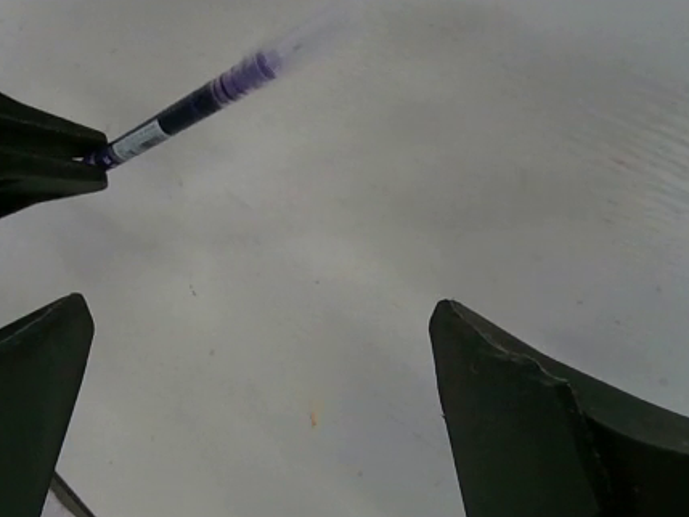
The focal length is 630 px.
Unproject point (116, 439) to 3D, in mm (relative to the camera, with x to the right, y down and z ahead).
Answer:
(-130, 103, 351)

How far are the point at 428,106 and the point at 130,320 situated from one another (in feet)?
0.654

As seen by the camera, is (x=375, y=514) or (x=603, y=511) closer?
(x=603, y=511)

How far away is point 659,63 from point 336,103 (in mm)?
127

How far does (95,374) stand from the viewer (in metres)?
0.358

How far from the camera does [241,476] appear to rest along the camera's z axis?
12.25 inches

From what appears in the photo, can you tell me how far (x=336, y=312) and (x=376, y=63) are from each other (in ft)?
0.365

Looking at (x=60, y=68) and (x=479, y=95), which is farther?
(x=60, y=68)

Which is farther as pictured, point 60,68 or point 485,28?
point 60,68

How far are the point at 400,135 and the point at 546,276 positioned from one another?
8.3cm

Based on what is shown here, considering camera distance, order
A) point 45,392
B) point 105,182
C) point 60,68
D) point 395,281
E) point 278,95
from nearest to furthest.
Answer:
1. point 45,392
2. point 105,182
3. point 395,281
4. point 278,95
5. point 60,68

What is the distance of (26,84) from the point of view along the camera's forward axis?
15.17 inches

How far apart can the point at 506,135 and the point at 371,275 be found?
0.080 metres

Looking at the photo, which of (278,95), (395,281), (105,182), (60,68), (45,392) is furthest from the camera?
(60,68)

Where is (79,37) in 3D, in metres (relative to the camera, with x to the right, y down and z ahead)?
(-0.159, -0.133, 0.361)

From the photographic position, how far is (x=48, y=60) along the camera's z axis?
1.230ft

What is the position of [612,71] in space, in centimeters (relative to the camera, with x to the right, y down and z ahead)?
(9.6, -6.7, 23.3)

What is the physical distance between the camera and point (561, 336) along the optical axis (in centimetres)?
24.3

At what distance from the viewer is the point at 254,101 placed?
0.304 meters

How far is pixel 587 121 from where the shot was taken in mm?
237

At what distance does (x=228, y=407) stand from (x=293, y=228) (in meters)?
0.097

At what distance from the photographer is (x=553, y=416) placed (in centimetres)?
8.9

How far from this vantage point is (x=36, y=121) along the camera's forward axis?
0.711 feet
